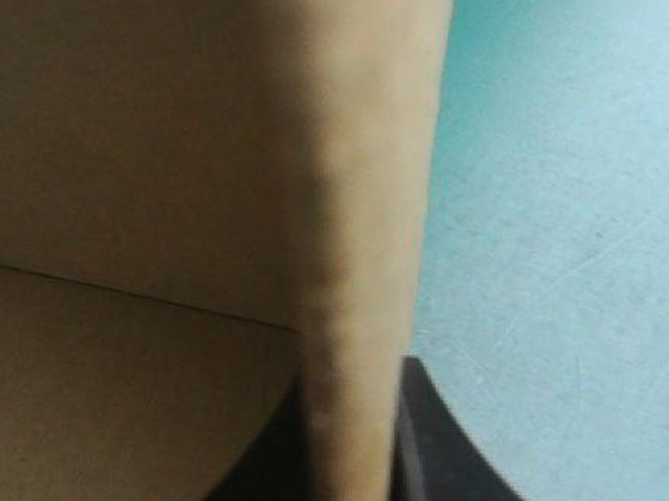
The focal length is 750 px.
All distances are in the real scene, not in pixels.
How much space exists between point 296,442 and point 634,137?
264mm

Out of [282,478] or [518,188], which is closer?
[282,478]

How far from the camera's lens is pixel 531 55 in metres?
0.335

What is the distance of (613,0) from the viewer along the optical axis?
0.356m

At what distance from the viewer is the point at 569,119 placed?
316 millimetres

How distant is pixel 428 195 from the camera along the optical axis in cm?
29.5

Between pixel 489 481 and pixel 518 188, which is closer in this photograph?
pixel 489 481

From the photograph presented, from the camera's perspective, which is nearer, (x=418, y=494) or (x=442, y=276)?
(x=418, y=494)

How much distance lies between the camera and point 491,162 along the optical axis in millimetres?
304

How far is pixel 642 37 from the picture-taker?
0.343 meters

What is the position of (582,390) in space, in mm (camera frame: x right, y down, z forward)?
(83, 47, 255)

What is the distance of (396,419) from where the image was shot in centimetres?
9.8

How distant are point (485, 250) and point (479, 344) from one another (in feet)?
0.128

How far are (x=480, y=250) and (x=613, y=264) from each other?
0.049 meters

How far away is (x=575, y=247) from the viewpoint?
28.3 centimetres

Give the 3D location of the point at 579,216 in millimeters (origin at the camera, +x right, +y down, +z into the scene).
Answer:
(95, -13, 291)

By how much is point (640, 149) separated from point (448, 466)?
0.845ft

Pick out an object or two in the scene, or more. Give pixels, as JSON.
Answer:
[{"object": "brown wall", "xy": [96, 113]}]
